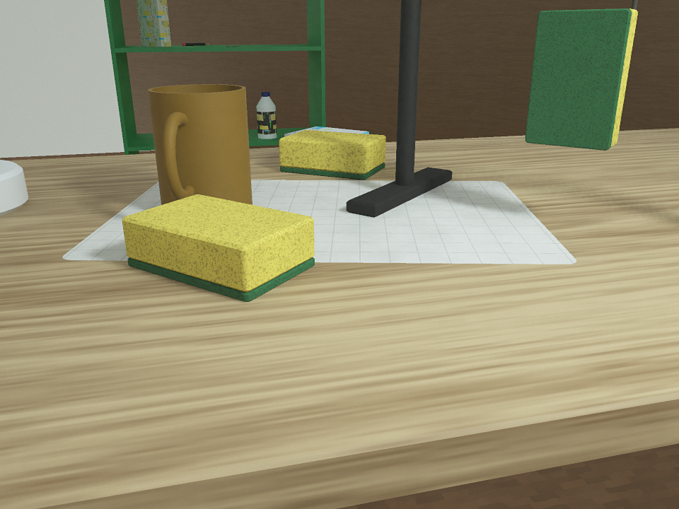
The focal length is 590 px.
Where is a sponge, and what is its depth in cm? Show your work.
Pixel: (332, 154)
Opposite edges: (279, 151), (384, 158)
Size in pixels = sqrt((384 - 279)^2 + (158 - 151)^2) = 105 px
Physical size ≈ 12.0 cm
Depth = focal length * physical size / size in pixels = 590 * 12.0 / 105 = 67.4 cm
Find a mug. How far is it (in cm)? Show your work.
Pixel: (201, 141)
Opposite edges: (154, 148), (248, 142)
Size in pixels = sqrt((248 - 154)^2 + (148 - 142)^2) = 94 px
Physical size ≈ 7.8 cm
Depth = focal length * physical size / size in pixels = 590 * 7.8 / 94 = 49.0 cm
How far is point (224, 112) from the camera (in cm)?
48.0
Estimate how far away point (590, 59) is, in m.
0.425
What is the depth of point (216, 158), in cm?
48.8
